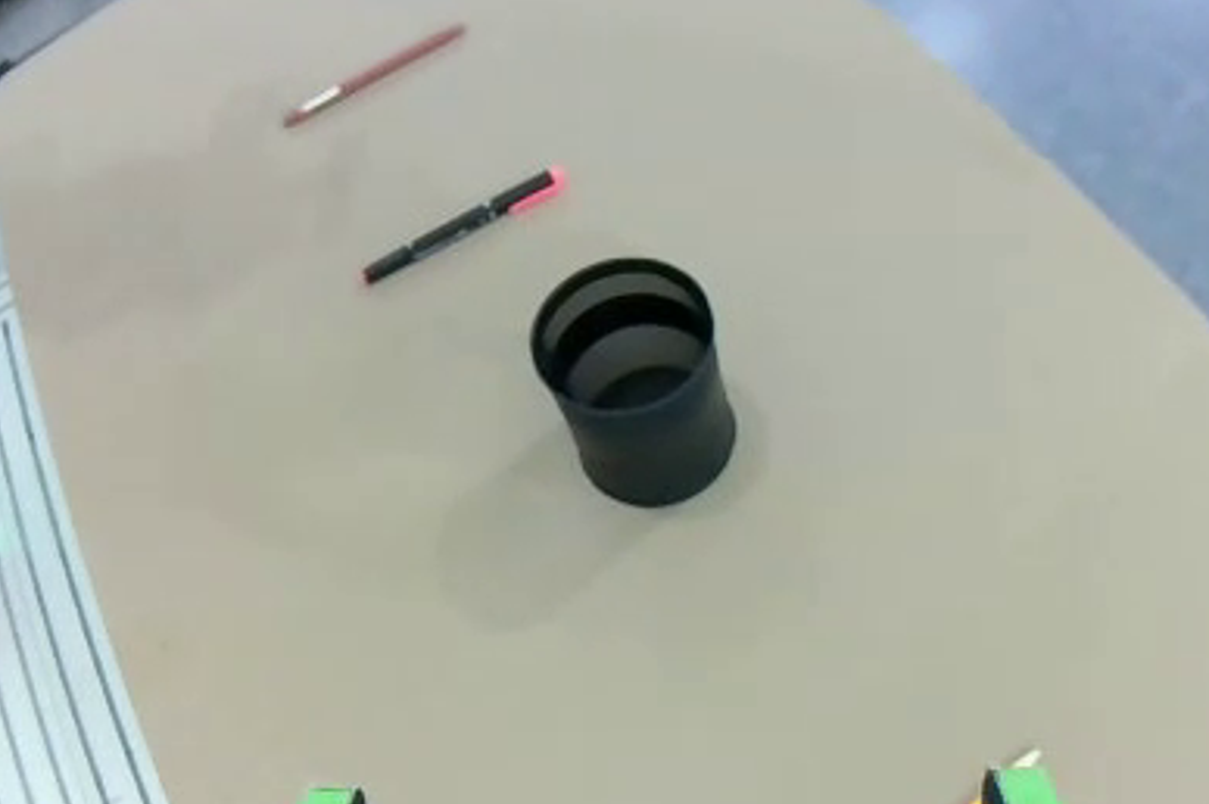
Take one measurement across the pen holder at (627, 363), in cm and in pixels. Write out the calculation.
Physical size ~ 12.1 cm
Edges: (591, 269), (697, 495)
Size in the image = sqrt((697 - 591)**2 + (495 - 269)**2) = 250 px
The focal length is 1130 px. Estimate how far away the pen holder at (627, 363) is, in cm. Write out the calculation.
Depth = focal length * physical size / size in the image = 1130 * 12.1 / 250 = 54.7 cm
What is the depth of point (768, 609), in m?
0.53
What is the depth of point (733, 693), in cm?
51.8
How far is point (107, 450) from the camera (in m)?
0.64
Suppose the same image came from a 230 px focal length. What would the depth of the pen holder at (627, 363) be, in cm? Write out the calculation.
Depth = focal length * physical size / size in the image = 230 * 12.1 / 250 = 11.1 cm
